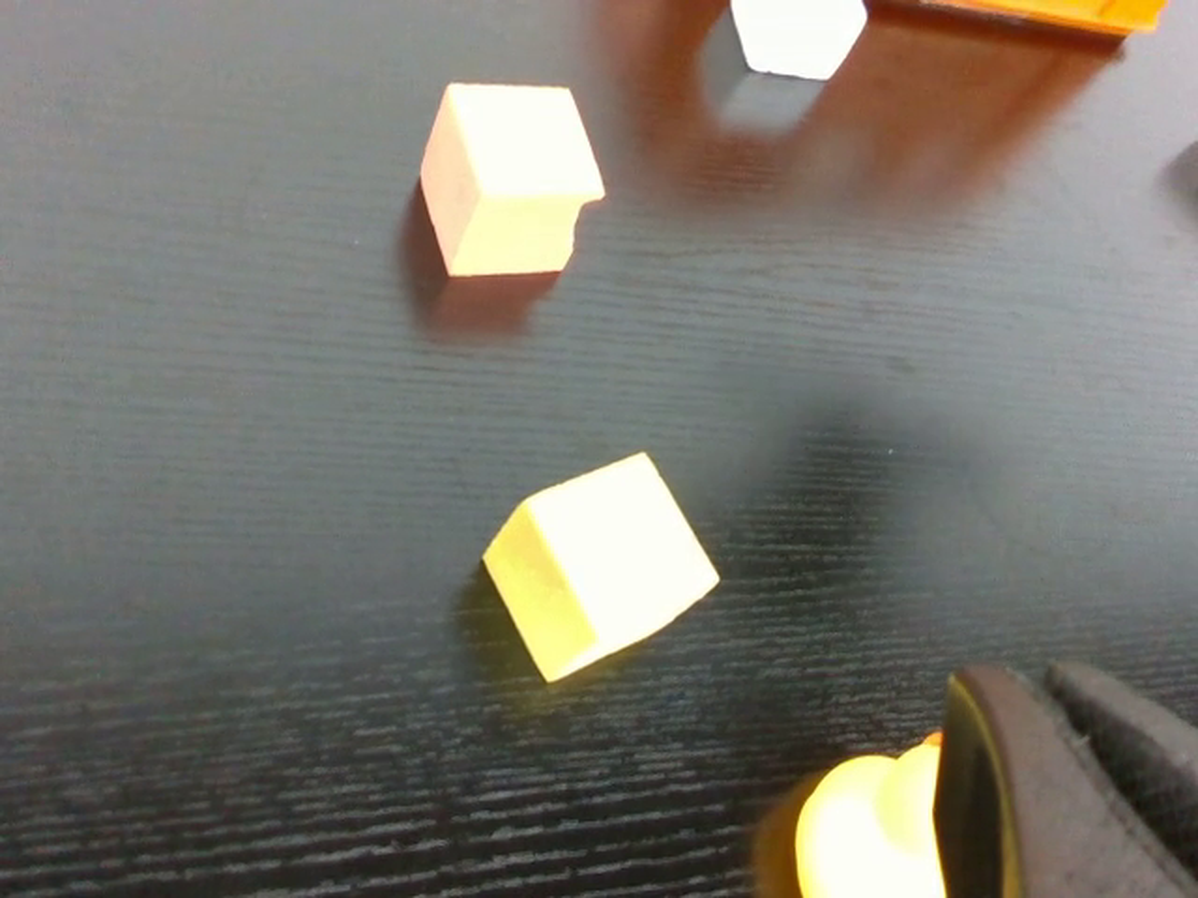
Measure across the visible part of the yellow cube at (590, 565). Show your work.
Physical size ≈ 5.0 cm
Edges: (507, 608), (684, 518)
Size in the image = √((684 − 507)² + (608 − 518)²) = 199 px
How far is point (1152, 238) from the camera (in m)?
0.456
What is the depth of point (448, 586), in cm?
28.1
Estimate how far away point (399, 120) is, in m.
0.345
